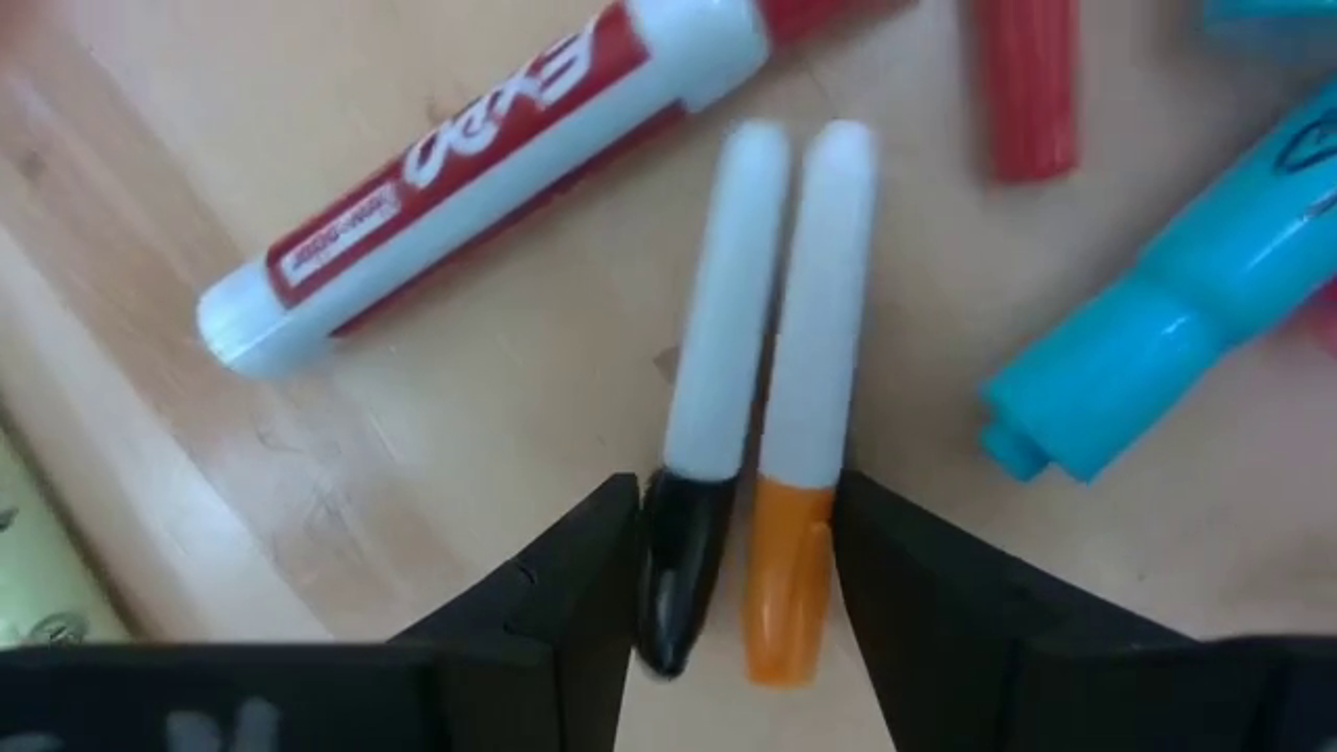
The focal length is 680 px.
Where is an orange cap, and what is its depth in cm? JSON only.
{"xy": [788, 585], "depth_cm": 9.8}
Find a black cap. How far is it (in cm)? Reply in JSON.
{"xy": [673, 581], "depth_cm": 9.9}
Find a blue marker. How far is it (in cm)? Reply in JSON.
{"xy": [1181, 283], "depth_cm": 7.8}
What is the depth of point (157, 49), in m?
0.112
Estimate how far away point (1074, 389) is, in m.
0.083
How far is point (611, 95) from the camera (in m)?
0.083
